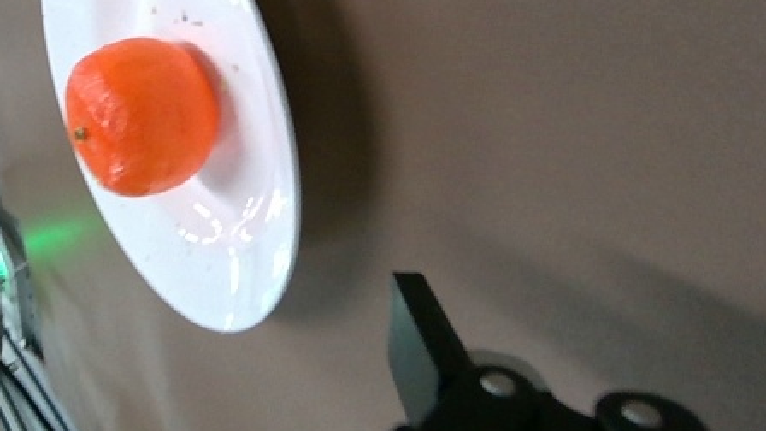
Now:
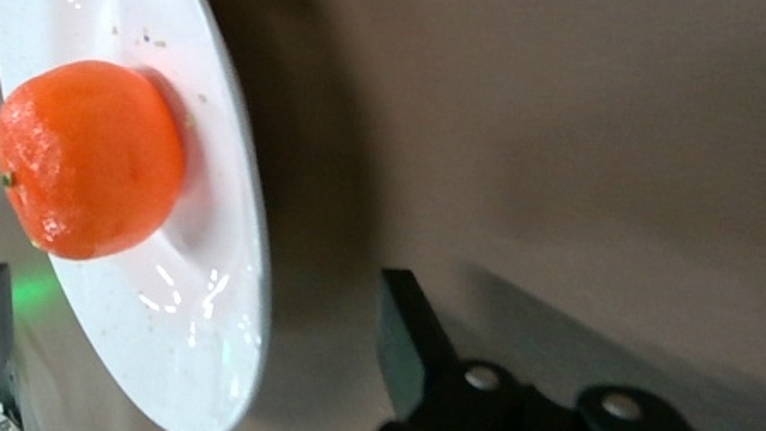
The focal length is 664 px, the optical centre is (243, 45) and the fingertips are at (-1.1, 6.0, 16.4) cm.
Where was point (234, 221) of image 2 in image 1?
[262, 164]
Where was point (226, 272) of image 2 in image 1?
[256, 205]
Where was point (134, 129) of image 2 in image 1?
[181, 92]
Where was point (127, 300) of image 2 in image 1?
[167, 231]
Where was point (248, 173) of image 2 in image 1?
[285, 126]
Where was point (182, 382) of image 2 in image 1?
[218, 290]
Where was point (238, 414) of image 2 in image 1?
[269, 308]
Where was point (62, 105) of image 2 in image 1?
[125, 74]
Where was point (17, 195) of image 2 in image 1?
[87, 146]
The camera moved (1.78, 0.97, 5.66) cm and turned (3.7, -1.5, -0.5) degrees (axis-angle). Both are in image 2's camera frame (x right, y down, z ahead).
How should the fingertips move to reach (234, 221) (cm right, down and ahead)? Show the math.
Match in image 1: (262, 164)
Lens distortion: small
With the camera's turn undone = (262, 164) rotated by (-3.7, 1.5, 0.5) degrees = (279, 209)
Disparity in x = 279 − 234 = 45 px
Pixels from centre = 279 − 243 = 36 px
Depth = (focal length × move right − pixels from centre × move ahead) / disparity = (664 × 1.78 − 36 × 5.66) / 45 = (1181.92 − 203.76) / 45 = 978.16 / 45 = 21.7 cm
Right of the camera = (x − centre x) × depth / focal length = (234 − 243) × 21.7 / 664 = -0.3 cm
Down from the camera = (y − centre y) × depth / focal length = (221 − 45) × 21.7 / 664 = 5.8 cm
Offset = (right, down, depth) − fingertips = (-0.3, 5.8, 21.7) − (-1.1, 6.0, 16.4) = (0.8, -0.2, 5.3) cm
Is that point where the fingertips would close? no
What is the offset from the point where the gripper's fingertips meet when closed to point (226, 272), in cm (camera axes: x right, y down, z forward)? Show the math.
Match in image 1: (256, 205)
Lens distortion: small
With the camera's turn undone = (256, 205) rotated by (-3.7, 1.5, 0.5) degrees = (272, 251)
Disparity in x = 272 − 226 = 46 px
Pixels from centre = 272 − 243 = 29 px
Depth = (focal length × move right − pixels from centre × move ahead) / disparity = (664 × 1.78 − 29 × 5.66) / 46 = (1181.92 − 164.14) / 46 = 1017.78 / 46 = 22.1 cm
Right of the camera = (x − centre x) × depth / focal length = (226 − 243) × 22.1 / 664 = -0.6 cm
Down from the camera = (y − centre y) × depth / focal length = (272 − 45) × 22.1 / 664 = 7.6 cm
Offset = (right, down, depth) − fingertips = (-0.6, 7.6, 22.1) − (-1.1, 6.0, 16.4) = (0.5, 1.6, 5.7) cm
Is that point where the fingertips would close? no
